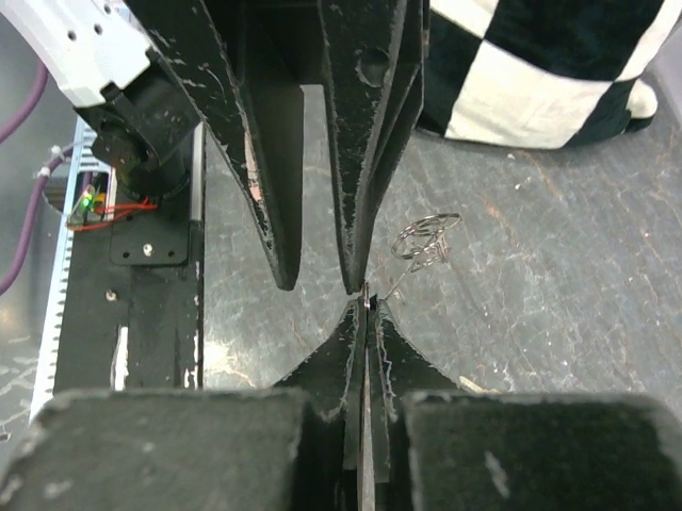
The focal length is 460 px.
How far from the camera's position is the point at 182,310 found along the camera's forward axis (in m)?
0.442

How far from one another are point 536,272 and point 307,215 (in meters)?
0.272

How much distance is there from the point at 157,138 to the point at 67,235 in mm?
159

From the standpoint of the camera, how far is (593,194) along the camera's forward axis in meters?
0.588

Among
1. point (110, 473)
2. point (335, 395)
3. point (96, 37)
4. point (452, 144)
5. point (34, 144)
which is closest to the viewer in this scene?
point (110, 473)

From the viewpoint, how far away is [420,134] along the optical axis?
58.2cm

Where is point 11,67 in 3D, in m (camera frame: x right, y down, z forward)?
(-0.357, -0.205, 0.524)

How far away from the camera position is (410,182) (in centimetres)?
54.8

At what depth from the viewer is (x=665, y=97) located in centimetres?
70.2

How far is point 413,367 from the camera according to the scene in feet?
0.292

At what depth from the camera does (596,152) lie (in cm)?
62.2

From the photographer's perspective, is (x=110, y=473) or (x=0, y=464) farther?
(x=0, y=464)

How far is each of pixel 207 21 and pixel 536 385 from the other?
1.529 feet

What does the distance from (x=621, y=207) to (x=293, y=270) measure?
579 mm

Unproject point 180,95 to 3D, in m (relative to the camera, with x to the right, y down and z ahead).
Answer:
(-0.129, -0.130, 0.382)

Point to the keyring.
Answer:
(425, 236)

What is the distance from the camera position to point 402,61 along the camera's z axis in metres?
0.140

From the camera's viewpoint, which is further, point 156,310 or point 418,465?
point 156,310
